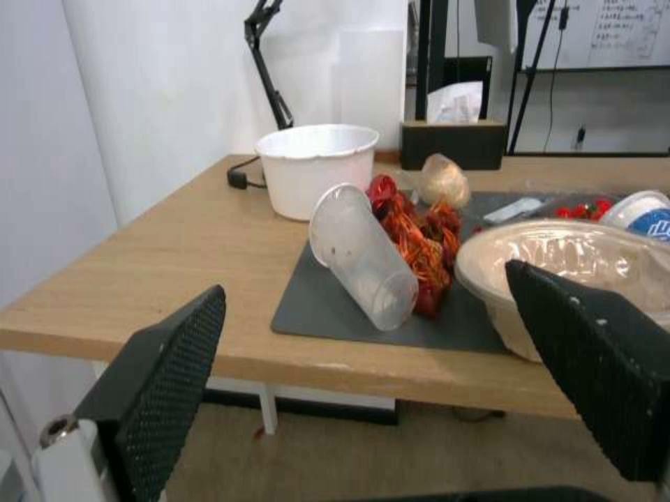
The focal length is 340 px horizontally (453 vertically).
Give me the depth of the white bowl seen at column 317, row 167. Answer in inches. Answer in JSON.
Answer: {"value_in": 20.6}
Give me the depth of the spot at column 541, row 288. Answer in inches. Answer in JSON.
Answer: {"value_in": 3.9}
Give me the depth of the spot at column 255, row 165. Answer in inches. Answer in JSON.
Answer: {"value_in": 33.3}
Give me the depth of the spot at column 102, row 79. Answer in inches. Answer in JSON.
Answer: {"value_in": 37.0}
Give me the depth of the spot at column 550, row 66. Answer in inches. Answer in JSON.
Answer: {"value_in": 93.3}
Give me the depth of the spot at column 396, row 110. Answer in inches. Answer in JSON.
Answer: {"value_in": 32.3}
